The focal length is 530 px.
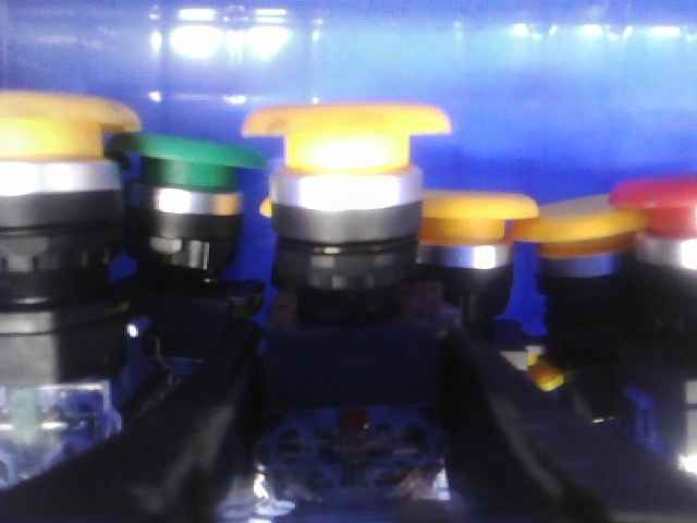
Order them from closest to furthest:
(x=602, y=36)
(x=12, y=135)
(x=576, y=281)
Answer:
1. (x=12, y=135)
2. (x=576, y=281)
3. (x=602, y=36)

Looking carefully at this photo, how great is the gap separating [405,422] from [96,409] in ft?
0.195

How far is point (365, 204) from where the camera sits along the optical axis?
94 millimetres

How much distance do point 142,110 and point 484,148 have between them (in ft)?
0.337

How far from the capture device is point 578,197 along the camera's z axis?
6.15 inches

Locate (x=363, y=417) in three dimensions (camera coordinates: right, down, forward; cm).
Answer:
(0.3, 3.6, 10.6)

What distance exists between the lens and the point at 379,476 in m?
0.107

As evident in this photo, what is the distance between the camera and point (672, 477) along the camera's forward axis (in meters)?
0.063

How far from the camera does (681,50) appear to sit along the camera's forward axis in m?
0.157

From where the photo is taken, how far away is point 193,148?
12.3 cm

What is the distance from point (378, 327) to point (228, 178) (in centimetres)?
5.7

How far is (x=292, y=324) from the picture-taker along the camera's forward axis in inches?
4.12

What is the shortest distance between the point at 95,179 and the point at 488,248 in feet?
0.289

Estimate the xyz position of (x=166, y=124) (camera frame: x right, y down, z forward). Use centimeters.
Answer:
(-5.5, -3.4, 16.1)

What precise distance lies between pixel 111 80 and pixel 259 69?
44 millimetres

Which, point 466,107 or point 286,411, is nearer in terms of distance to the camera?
point 286,411

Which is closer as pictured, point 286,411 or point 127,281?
point 286,411

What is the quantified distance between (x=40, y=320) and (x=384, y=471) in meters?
0.071

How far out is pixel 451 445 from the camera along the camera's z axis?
4.16 inches

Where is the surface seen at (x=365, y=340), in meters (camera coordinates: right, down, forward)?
(0.003, 0.020, 0.103)

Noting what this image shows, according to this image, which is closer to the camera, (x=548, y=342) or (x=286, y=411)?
(x=286, y=411)

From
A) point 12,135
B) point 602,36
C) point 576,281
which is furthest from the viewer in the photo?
point 602,36

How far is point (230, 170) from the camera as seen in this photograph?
13.4cm
